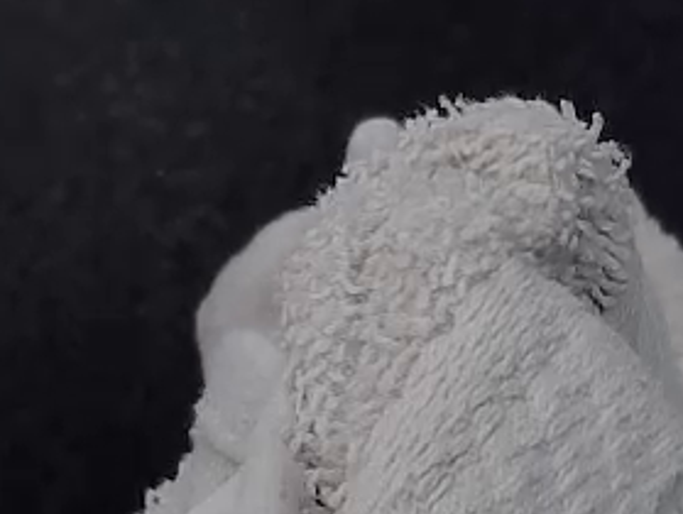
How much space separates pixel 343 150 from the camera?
321mm

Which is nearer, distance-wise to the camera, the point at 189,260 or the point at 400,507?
the point at 400,507

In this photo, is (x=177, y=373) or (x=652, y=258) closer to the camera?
(x=652, y=258)

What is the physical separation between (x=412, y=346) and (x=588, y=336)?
0.053ft

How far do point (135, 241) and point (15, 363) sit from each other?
42 millimetres

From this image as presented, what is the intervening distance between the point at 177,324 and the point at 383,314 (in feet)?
0.588

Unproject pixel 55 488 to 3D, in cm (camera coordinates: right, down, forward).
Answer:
(-6.1, 5.0, 28.2)

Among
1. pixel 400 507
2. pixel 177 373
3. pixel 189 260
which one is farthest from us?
pixel 189 260

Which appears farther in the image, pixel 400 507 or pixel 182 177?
pixel 182 177

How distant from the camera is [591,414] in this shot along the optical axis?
4.66 inches

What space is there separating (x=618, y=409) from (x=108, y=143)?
0.852 feet

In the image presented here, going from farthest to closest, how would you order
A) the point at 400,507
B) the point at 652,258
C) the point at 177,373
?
1. the point at 177,373
2. the point at 652,258
3. the point at 400,507

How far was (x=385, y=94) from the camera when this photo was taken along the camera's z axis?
1.080 feet

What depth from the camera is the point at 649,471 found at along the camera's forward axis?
117 mm

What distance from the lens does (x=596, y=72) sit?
0.306 metres

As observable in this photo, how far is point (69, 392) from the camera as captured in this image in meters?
0.301

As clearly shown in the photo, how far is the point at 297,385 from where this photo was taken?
0.128 m

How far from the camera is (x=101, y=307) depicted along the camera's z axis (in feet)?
1.037

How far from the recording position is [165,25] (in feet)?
1.279

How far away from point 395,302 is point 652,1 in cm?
21.1

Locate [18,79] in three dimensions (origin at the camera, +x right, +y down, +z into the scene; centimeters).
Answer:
(-9.9, -5.4, 40.3)

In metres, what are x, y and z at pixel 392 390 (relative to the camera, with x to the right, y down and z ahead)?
(0.005, 0.012, 0.122)

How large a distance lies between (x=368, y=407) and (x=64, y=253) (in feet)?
0.739
